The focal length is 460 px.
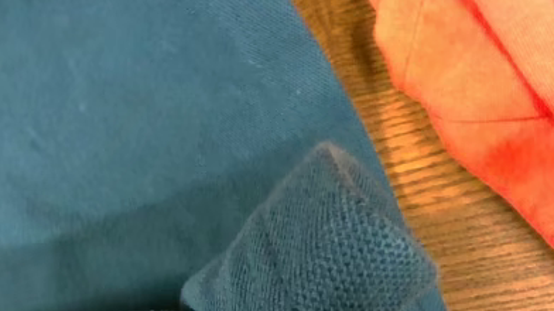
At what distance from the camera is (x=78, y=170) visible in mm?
186

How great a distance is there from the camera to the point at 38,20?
0.191 metres

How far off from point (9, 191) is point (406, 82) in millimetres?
168

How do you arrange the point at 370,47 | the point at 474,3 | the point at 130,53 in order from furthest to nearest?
1. the point at 130,53
2. the point at 370,47
3. the point at 474,3

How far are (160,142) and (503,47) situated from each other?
0.394 feet

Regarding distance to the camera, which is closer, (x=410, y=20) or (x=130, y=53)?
(x=410, y=20)

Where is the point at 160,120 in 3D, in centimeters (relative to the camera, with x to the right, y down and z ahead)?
(-4.4, -1.3, 17.5)

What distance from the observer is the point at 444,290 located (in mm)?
151

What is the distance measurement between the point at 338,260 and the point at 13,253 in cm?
16.9

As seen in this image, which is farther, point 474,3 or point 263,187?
point 263,187

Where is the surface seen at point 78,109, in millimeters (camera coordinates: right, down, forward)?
(-80, -18, 186)

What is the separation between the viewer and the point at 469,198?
0.490 feet

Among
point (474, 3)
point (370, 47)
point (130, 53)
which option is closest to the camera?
point (474, 3)

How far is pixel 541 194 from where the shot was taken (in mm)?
128

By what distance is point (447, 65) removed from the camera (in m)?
0.136

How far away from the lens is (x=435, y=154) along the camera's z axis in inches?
6.00

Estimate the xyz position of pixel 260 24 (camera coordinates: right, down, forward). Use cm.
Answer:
(-0.6, -4.5, 16.0)

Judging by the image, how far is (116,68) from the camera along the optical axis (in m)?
0.181

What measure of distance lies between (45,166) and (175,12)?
84 millimetres

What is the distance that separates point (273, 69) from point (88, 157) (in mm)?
84

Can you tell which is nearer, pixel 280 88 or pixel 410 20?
pixel 410 20

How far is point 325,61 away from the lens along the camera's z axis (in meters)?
0.155

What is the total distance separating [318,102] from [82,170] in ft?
0.328
